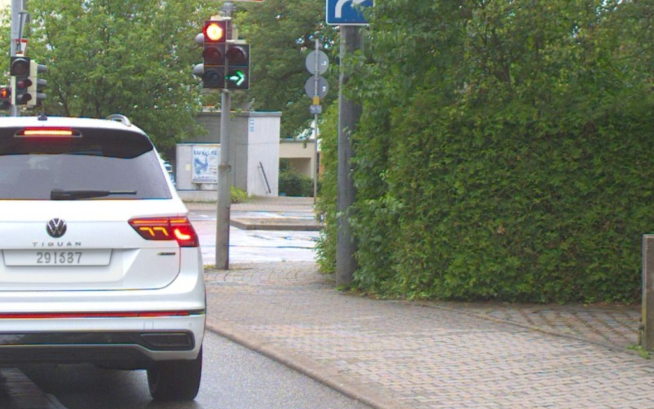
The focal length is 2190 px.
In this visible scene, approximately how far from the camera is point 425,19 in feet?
67.0

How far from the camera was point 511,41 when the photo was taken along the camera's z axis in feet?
68.3

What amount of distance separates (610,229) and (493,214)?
3.46 feet

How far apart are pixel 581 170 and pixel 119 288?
896 centimetres

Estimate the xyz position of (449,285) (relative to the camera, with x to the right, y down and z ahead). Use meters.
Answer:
(1.12, 0.74, 20.14)

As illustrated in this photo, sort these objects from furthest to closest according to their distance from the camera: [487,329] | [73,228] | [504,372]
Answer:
[487,329] → [504,372] → [73,228]

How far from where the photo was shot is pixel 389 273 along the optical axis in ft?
70.5

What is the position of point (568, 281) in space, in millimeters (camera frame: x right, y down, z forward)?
(2168, 685, 19846)

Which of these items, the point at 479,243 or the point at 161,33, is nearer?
the point at 479,243

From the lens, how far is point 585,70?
68.7 feet

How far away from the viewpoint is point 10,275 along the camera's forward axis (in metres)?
11.4

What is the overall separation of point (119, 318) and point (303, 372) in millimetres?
3412

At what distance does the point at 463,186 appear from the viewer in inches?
790

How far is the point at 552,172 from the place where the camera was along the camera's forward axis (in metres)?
19.8

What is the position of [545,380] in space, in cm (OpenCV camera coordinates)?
(134, 108, 1356)

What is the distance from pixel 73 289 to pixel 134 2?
43.1m

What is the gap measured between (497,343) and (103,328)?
509cm

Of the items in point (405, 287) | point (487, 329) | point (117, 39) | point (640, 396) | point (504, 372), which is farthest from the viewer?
point (117, 39)

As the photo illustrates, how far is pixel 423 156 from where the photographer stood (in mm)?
20415

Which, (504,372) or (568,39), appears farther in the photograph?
(568,39)

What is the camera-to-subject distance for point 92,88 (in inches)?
2099

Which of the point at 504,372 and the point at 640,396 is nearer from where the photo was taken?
the point at 640,396

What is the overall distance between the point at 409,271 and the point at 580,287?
1.96 meters
